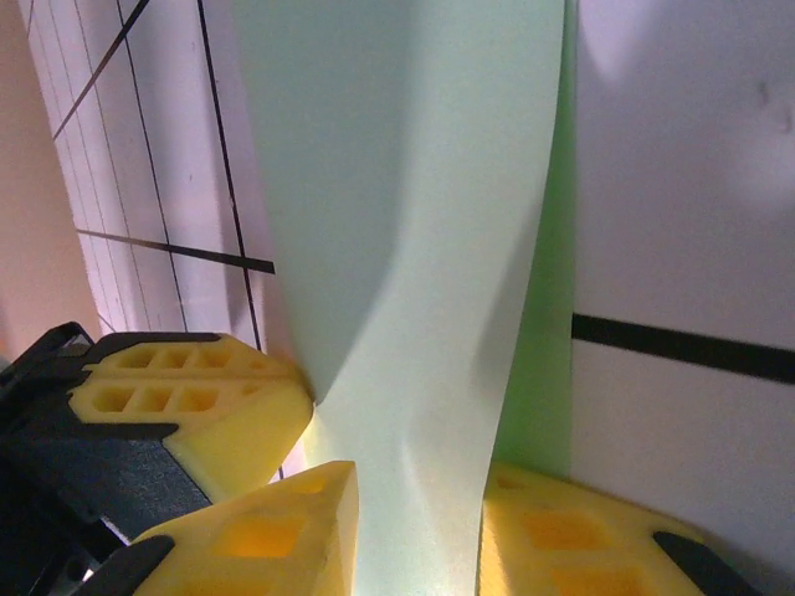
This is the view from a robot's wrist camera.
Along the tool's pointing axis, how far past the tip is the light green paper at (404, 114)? I'd say 1.1 inches.
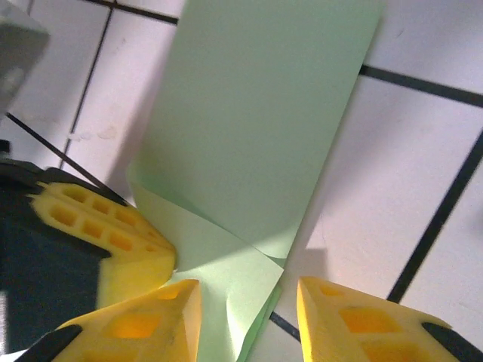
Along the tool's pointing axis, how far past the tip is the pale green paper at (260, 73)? I'd say 2.7 inches.
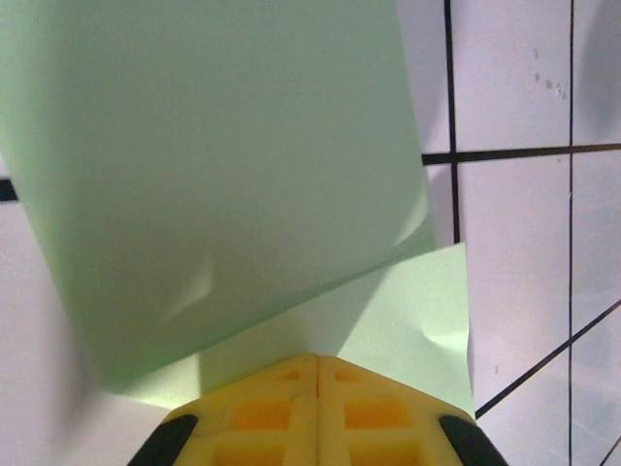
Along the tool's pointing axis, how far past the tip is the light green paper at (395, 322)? I'd say 0.8 inches.
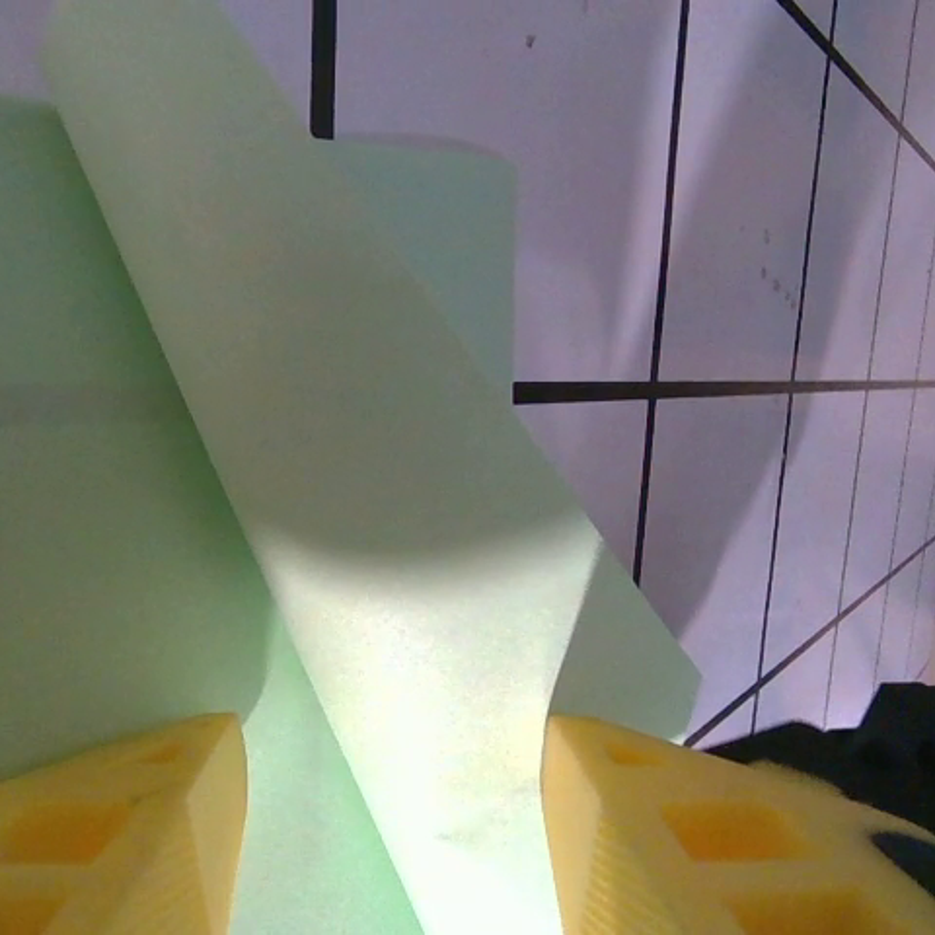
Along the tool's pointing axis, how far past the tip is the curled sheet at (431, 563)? I'd say 0.3 inches.
